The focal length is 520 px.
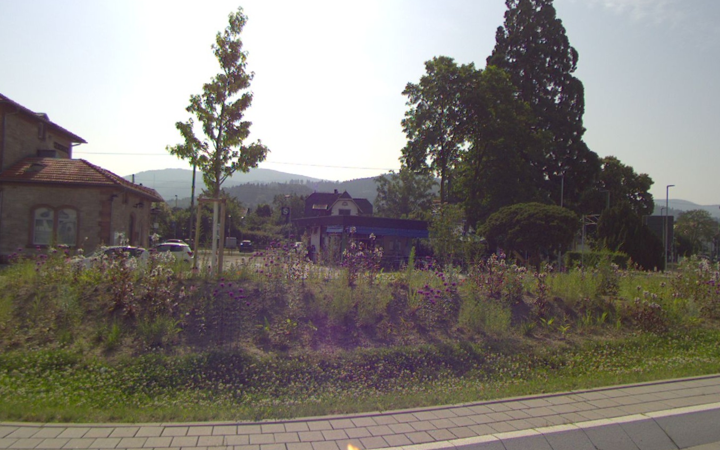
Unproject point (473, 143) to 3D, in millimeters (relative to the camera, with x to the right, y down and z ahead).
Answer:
(9375, -6539, 44409)

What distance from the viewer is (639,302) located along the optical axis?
8505mm

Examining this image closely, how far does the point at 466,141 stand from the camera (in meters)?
46.6

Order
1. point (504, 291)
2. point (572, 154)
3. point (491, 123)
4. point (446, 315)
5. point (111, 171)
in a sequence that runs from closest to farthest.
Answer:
point (446, 315), point (504, 291), point (111, 171), point (491, 123), point (572, 154)

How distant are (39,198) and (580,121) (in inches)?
1886

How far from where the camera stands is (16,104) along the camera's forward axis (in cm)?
2833

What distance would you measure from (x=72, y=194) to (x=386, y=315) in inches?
1067

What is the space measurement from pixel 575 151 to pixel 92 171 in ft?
140

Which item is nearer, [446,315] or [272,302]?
[272,302]

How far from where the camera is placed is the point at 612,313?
8457mm

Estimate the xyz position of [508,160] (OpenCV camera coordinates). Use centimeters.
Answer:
(1147, -486, 4181)

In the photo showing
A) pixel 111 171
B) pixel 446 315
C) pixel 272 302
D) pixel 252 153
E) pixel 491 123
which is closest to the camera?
pixel 272 302

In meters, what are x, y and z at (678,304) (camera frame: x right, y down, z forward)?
(5.50, 1.32, 9.50)

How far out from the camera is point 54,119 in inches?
1425

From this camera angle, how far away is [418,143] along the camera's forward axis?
41518 mm

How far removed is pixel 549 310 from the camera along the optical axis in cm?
851

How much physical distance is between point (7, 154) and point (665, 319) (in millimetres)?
32482

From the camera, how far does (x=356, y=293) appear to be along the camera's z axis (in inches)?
288

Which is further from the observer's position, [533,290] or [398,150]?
[398,150]

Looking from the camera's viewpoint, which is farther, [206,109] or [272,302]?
[206,109]

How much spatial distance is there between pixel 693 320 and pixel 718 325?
0.37 m

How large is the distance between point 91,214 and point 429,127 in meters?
26.6

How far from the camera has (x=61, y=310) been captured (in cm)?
668
